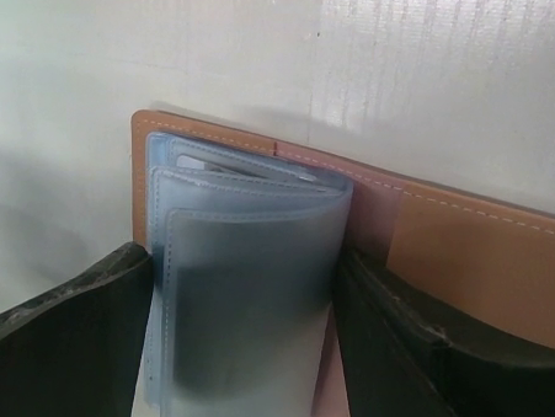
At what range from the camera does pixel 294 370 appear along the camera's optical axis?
14.1cm

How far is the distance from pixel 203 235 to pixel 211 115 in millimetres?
58

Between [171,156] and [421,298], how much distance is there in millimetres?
95

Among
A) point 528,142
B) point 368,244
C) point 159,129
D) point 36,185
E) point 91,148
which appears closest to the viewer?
point 528,142

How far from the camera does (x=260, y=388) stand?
136mm

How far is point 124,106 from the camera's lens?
181 millimetres

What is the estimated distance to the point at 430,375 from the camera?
0.231ft

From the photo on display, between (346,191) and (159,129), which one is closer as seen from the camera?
(346,191)

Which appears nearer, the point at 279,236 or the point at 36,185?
the point at 279,236

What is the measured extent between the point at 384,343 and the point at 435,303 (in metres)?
0.01

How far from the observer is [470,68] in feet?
0.40

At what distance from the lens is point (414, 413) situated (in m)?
0.08

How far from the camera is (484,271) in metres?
0.13

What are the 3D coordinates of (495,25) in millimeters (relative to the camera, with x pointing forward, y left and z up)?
(116, -52, 44)

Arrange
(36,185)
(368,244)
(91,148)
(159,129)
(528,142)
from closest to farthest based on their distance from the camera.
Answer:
(528,142), (368,244), (159,129), (91,148), (36,185)

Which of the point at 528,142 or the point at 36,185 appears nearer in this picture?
the point at 528,142

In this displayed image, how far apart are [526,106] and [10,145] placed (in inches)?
8.59

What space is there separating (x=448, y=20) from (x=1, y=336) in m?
0.12

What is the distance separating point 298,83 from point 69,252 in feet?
0.48

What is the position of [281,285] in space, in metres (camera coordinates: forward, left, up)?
(0.126, -0.001, -0.020)

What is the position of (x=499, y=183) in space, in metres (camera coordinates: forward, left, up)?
(0.126, -0.057, 0.006)

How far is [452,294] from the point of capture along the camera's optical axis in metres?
0.13

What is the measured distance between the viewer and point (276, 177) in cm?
14.5
